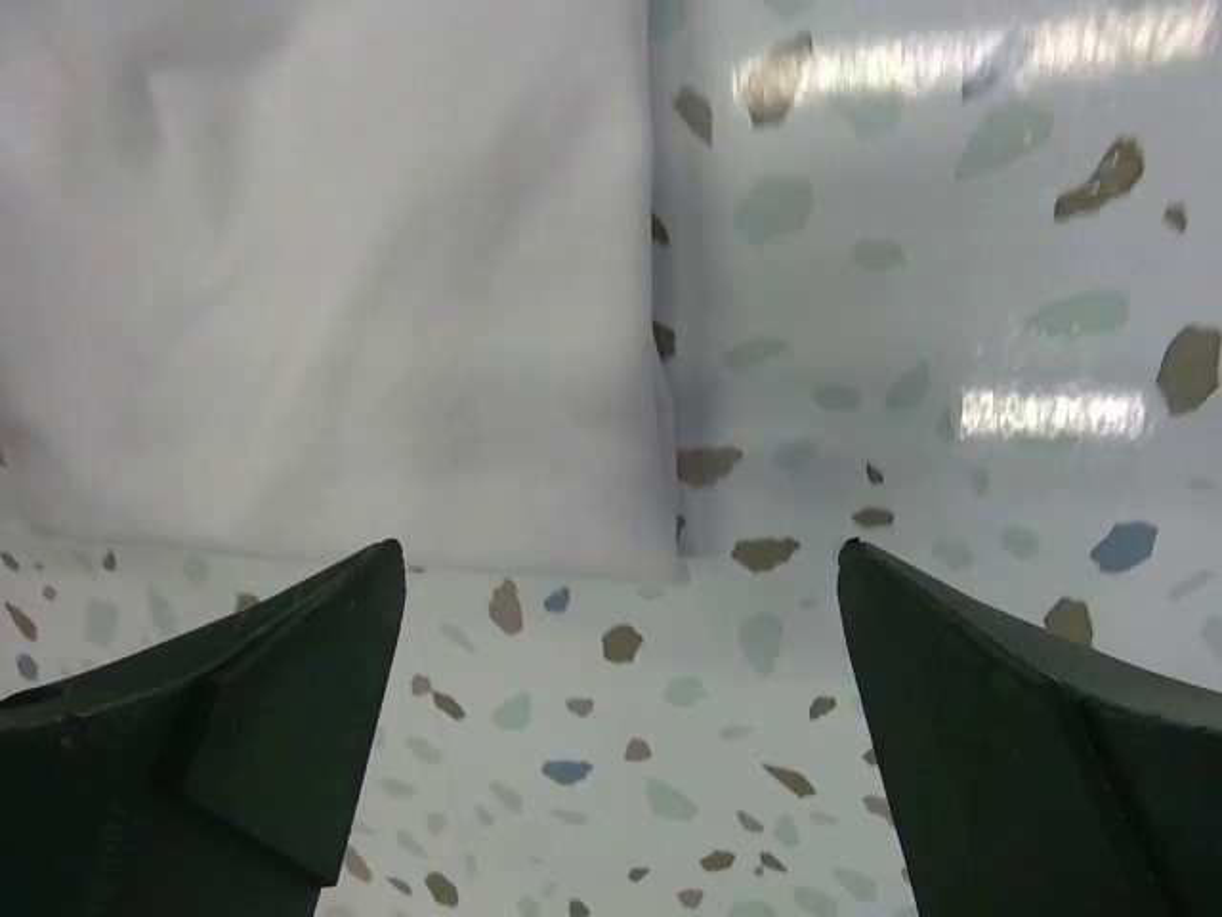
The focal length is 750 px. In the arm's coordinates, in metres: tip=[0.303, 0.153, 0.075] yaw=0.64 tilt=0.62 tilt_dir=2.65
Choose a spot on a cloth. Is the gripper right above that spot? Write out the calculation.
Cloth: at (325, 247)
Spot straight below the gripper: (690, 461)
Error right in the picture ~ -0.108 m
Error up in the picture ~ 0.058 m
Picture right, in the arm's axes = (cos(yaw), sin(yaw)) = (cos(0.64), sin(0.64)) = (0.802, 0.597)
Picture up, in the arm's axes = (-sin(yaw), cos(yaw)) = (-0.597, 0.802)
Move = error right * picture right + error up * picture up = -0.108 * (0.802, 0.597) + 0.058 * (-0.597, 0.802) = (-0.121, -0.018) m
Goal = tip + move = (0.303, 0.153) + (-0.121, -0.018) = (0.182, 0.135) m
Distance to move = sqrt((-0.121)**2 + (-0.018)**2) = 0.122 m
Lined up (within 0.02 m)? 0.122 >= 0.02, so no
